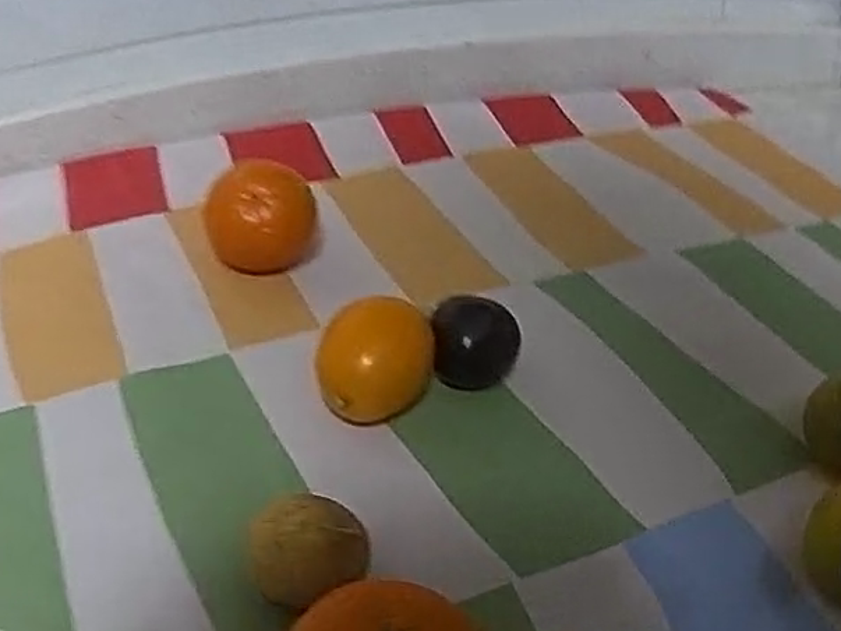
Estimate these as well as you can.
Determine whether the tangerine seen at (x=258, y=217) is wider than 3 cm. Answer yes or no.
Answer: yes
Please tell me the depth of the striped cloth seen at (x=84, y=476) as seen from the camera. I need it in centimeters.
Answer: approx. 23.1 cm
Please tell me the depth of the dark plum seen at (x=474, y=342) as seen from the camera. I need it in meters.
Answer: approx. 0.240 m
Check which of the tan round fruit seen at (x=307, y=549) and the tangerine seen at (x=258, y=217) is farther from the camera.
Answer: the tangerine
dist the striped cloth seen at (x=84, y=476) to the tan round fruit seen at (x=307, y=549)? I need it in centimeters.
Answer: approx. 8.0 cm
